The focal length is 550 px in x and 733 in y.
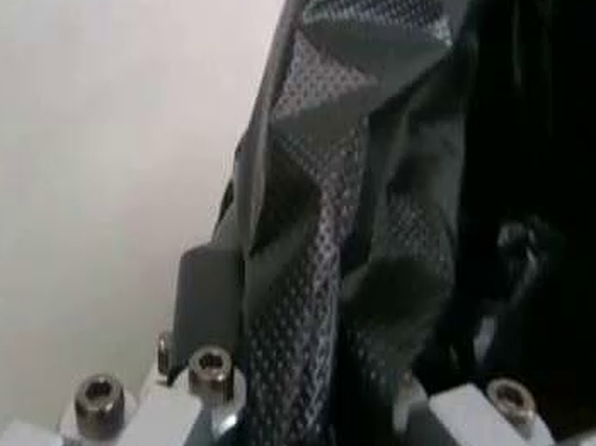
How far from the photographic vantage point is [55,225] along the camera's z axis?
38.7 cm

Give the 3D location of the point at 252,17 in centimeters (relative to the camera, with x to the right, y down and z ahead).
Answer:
(-3.2, -10.6, 38.1)

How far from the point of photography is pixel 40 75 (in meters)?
0.352

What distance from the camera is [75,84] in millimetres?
361

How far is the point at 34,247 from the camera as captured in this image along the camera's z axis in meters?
0.389

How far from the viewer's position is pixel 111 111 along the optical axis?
0.373 metres

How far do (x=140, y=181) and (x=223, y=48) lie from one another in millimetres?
94

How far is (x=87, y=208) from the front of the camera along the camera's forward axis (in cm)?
39.0

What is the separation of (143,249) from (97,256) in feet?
0.115

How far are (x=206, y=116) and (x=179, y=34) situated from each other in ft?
0.156

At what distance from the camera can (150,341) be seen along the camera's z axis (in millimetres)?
439

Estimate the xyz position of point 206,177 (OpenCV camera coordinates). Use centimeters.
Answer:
(-6.9, -2.5, 40.8)

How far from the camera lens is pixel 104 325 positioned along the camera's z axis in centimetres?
42.5

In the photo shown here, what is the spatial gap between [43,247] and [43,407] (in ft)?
0.369

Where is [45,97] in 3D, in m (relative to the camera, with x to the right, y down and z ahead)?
(-0.173, -0.065, 0.358)

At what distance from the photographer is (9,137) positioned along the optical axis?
0.359 m
